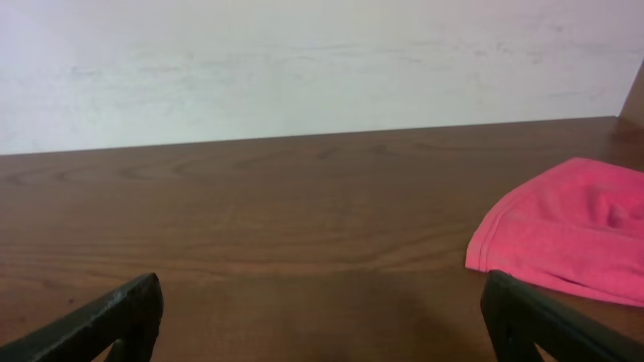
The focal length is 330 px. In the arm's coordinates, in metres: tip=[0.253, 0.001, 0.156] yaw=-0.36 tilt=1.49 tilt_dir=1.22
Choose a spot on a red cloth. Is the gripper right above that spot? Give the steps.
Red cloth: at (559, 232)
Where the gripper would land: below the picture
Error right in the picture ≈ 0.237 m
Error up in the picture ≈ 0.205 m
Picture right, in the arm's axes = (cos(yaw), sin(yaw)) = (cos(-0.36), sin(-0.36)) = (0.936, -0.352)
Picture up, in the arm's axes = (-sin(yaw), cos(yaw)) = (0.352, 0.936)
Move = error right × picture right + error up × picture up = 0.237 × (0.936, -0.352) + 0.205 × (0.352, 0.936) = (0.294, 0.108) m
Target = tip + move = (0.253, 0.001) + (0.294, 0.108) = (0.547, 0.109) m
Distance to move = √(0.294² + 0.108²) = 0.313 m
Lined up (within 0.02 m)? 0.313 ≥ 0.02, so no
